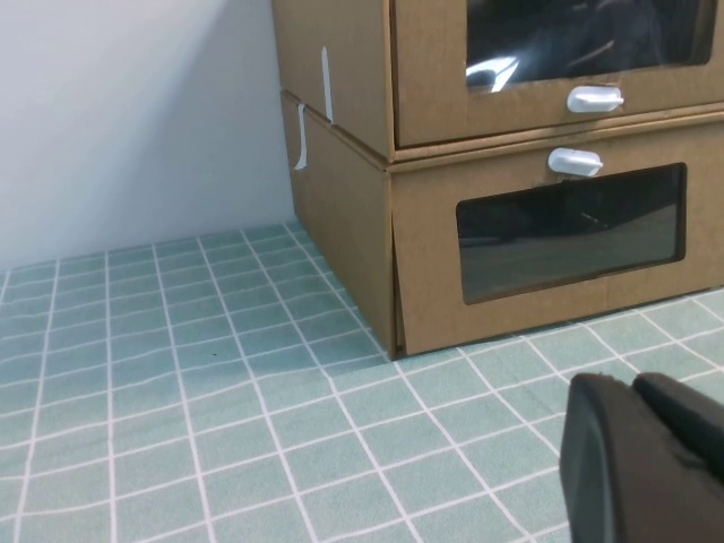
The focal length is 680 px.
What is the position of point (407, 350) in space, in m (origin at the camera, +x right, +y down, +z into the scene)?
(0.039, 0.051, 0.502)

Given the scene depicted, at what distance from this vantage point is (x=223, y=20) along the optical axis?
655mm

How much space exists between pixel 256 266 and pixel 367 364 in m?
0.214

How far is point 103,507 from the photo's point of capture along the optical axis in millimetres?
377

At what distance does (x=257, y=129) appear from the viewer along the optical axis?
2.326 feet

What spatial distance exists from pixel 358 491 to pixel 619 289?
28.7cm

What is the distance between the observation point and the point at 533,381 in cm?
46.0

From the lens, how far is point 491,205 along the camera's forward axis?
484 millimetres

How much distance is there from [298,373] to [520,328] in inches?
6.90

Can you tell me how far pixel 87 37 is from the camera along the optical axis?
2.043 ft

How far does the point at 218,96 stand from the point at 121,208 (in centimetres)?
15.0

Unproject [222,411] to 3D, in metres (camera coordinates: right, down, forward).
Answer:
(-0.087, 0.086, 0.450)

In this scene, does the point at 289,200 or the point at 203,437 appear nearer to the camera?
the point at 203,437

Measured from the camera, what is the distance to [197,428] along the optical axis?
43.6 centimetres

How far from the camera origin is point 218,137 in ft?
2.294

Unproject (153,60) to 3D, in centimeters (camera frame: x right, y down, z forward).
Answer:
(-18.9, -20.7, 64.7)

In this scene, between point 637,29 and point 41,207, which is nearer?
point 637,29

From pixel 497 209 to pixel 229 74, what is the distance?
1.085 ft

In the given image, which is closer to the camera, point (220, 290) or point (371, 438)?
point (371, 438)

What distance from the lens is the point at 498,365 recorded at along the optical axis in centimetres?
48.1

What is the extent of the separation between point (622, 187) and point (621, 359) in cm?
12.8
